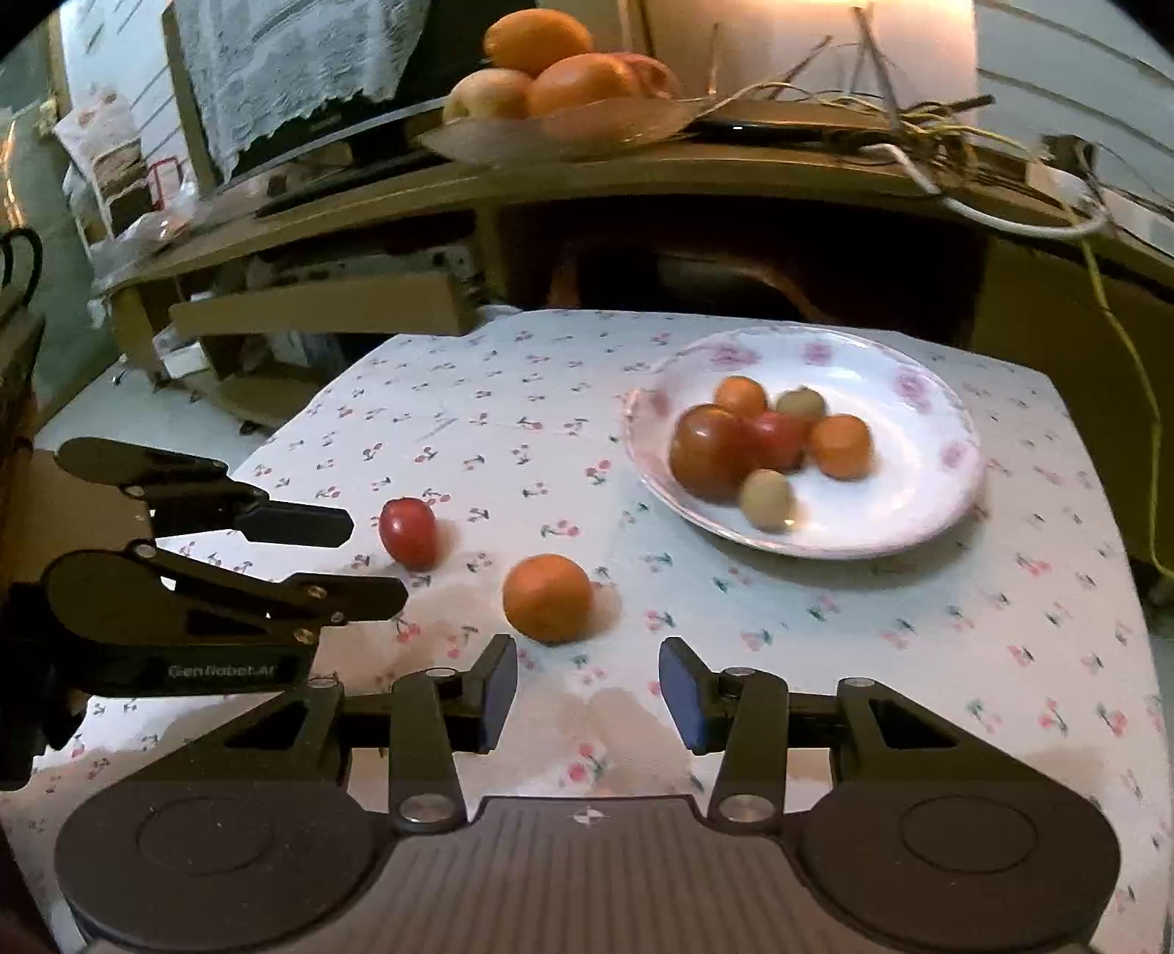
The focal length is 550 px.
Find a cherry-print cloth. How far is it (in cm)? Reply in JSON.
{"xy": [1009, 624], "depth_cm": 17.7}
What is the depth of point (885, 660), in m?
0.183
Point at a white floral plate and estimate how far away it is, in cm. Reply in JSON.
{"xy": [923, 481], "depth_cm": 22.8}
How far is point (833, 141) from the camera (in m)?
0.341
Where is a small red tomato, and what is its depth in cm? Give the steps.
Pixel: (409, 534)
Edges: (403, 498), (413, 571)
Apparent size = √((413 - 403)² + (571 - 498)²) = 74 px
Actual size ≈ 3.5 cm
Depth = focal length × actual size / apparent size = 550 × 3.5 / 74 = 26.0 cm
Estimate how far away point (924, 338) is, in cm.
40.7
